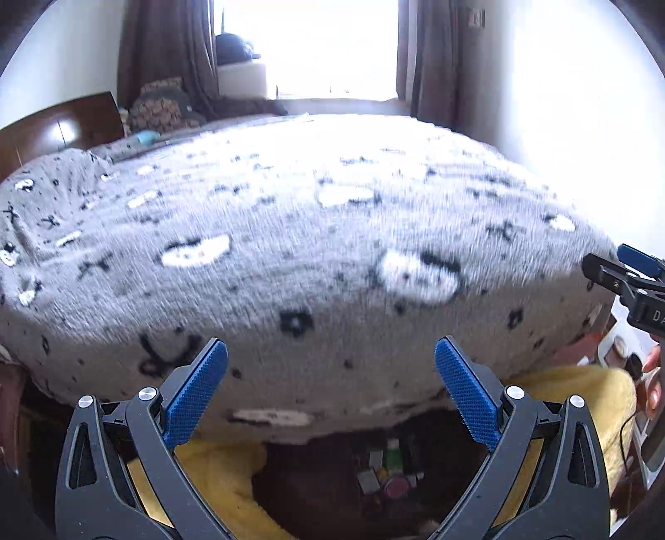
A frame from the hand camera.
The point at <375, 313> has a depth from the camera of 22.2 centimetres.
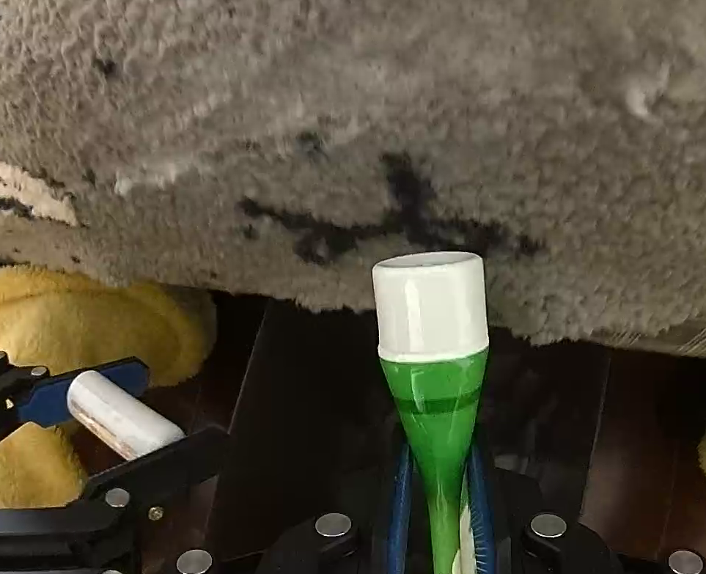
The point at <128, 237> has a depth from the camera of 19.5 centimetres.
